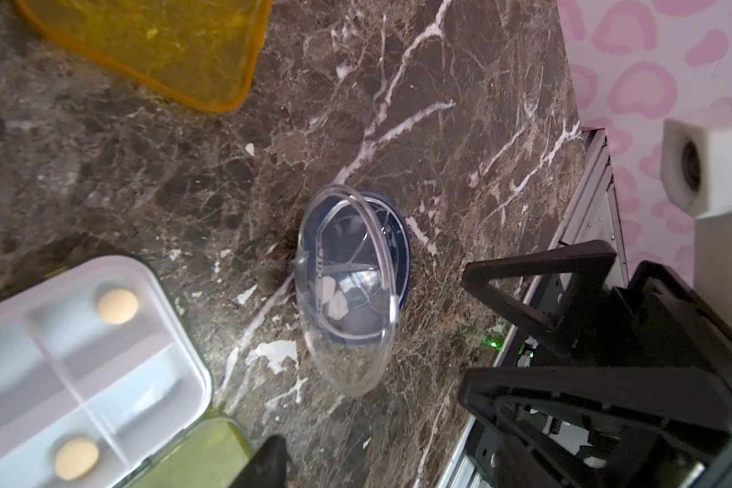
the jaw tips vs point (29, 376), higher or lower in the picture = Lower
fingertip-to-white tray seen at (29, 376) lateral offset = Left: 10.3 centimetres
